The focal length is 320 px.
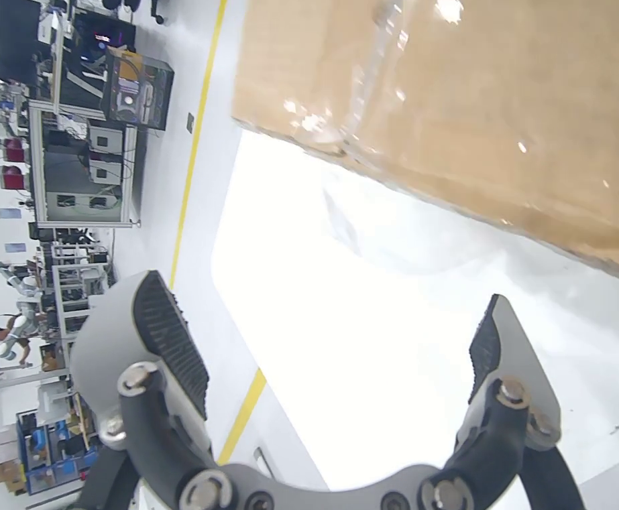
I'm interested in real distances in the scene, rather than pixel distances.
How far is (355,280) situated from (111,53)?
295.8 centimetres

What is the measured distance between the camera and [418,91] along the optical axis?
0.110 m

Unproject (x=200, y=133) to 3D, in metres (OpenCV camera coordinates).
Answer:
(-0.754, -0.841, 2.330)

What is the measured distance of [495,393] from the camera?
79 millimetres

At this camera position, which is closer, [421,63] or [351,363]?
[421,63]

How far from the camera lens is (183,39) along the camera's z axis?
2497 mm

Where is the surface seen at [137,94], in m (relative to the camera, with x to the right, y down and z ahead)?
(-1.340, -1.250, 2.613)

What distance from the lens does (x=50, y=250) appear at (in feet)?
15.619

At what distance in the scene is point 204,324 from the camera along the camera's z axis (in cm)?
244.9

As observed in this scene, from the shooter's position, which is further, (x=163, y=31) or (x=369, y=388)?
(x=163, y=31)

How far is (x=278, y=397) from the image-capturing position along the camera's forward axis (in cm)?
49.3

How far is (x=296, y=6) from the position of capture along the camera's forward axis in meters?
0.162

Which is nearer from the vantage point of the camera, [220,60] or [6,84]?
[220,60]

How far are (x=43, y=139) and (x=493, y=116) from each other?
3821 mm

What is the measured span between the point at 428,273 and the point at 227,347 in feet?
6.844

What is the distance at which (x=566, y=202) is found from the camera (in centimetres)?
7.8

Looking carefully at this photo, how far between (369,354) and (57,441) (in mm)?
6486
